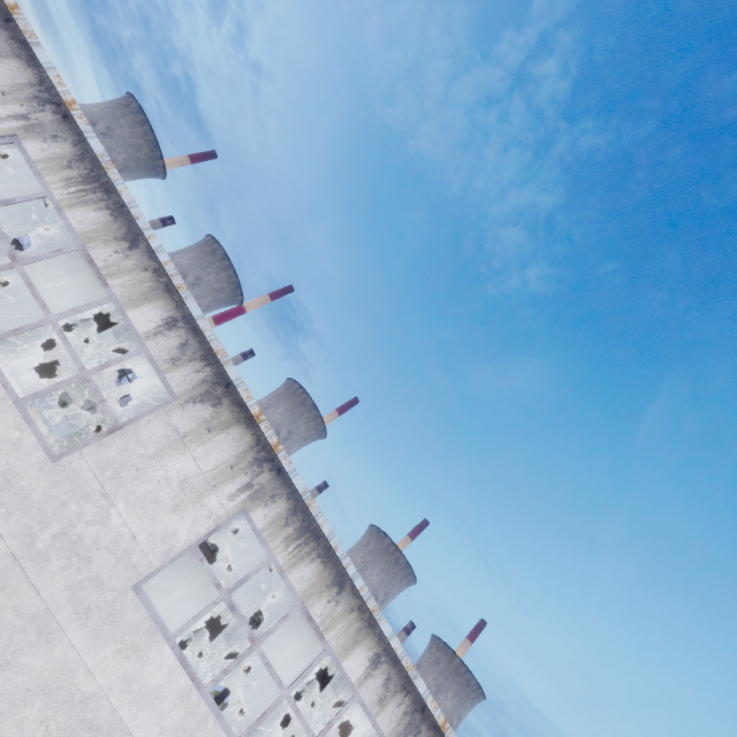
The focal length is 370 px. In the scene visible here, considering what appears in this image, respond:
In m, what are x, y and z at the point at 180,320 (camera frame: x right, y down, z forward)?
(-3.71, -0.94, 7.26)

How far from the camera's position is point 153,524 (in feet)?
21.1

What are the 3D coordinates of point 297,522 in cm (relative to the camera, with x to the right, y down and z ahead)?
(-144, 312, 748)

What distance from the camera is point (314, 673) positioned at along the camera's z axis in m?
21.8

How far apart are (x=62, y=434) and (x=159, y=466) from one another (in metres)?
28.8

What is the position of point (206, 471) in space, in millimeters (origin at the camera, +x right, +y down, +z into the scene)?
(-3053, 1945, 6953)

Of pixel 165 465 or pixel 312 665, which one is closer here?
pixel 165 465

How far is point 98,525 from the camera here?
241 inches

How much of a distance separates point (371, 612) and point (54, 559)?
556 centimetres

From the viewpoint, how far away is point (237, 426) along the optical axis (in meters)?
7.34

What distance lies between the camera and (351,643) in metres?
7.48

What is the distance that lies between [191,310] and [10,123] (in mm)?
4568

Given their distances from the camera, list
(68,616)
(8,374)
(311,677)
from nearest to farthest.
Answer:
(68,616) < (8,374) < (311,677)

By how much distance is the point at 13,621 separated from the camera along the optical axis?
5.48m

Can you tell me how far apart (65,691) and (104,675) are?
0.49 m

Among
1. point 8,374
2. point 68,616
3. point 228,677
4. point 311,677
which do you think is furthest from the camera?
point 311,677

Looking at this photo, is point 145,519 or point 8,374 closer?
point 145,519

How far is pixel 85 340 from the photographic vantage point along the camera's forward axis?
19.9m

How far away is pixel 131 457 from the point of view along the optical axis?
6492 millimetres

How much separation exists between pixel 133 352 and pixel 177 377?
0.89m

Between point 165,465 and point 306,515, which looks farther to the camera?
point 306,515

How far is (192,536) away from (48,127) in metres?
8.08

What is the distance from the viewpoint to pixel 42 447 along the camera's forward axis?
19.8 ft
